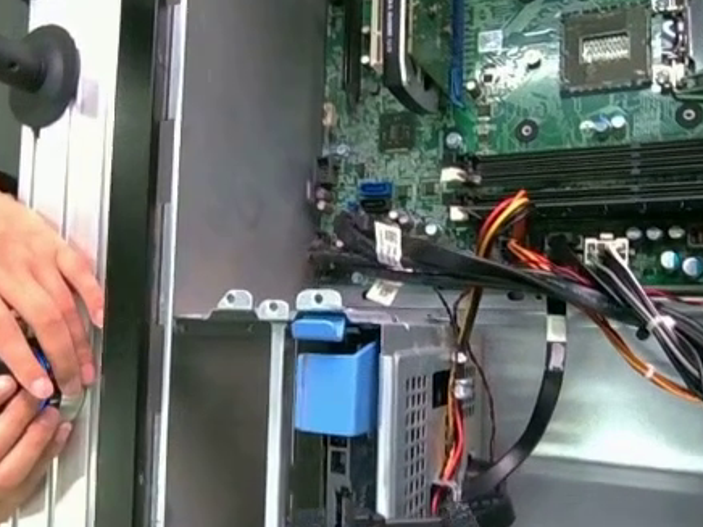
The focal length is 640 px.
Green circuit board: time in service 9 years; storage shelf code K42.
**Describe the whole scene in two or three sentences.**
The inside of a desktop computer is seen from above, with a green circuit board at the top right and bundles of black, red, yellow and orange cables running across it. A bright blue plastic piece sits near a perforated metal bracket at the lower middle. At the left edge, a person's hands rest on a pale ribbed surface beside the case.

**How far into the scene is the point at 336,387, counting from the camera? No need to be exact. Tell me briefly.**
Approximately 0.21 meters.

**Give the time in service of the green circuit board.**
9 years

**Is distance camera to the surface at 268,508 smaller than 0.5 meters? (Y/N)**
Y

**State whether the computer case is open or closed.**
Open

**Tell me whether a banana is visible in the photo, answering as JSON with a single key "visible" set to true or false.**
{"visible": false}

